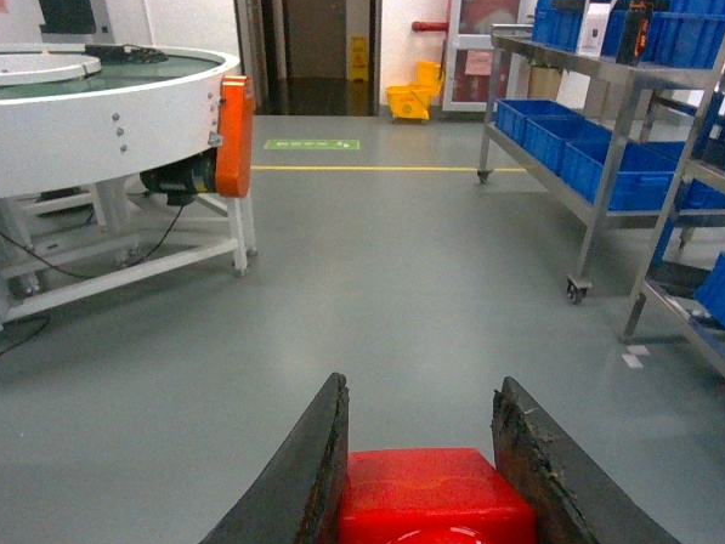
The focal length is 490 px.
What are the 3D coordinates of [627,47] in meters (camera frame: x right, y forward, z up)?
(0.955, 1.758, 0.810)

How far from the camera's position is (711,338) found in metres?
1.38

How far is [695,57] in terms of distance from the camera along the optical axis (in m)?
1.70

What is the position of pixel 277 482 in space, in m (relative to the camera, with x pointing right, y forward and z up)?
(-0.012, 0.068, -0.030)

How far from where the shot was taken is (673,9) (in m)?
1.83

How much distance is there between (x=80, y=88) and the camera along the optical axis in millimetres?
1676

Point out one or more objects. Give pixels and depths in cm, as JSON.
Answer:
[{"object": "red block", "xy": [436, 506], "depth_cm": 7.7}, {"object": "shelf", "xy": [609, 179], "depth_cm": 175.3}]

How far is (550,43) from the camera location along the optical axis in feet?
8.33

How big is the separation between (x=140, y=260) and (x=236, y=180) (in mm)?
802

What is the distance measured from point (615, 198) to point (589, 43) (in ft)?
2.43

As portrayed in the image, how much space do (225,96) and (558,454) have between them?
1908 mm

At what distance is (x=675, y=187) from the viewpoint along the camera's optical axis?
149.9cm

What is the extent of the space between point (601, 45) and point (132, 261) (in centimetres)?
226.6

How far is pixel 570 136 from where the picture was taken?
103.45 inches

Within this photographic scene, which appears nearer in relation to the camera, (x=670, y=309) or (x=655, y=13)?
(x=670, y=309)

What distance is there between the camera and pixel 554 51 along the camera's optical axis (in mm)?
2183

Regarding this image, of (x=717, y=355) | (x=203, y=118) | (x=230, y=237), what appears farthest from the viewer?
(x=230, y=237)

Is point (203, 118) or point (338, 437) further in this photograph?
point (203, 118)
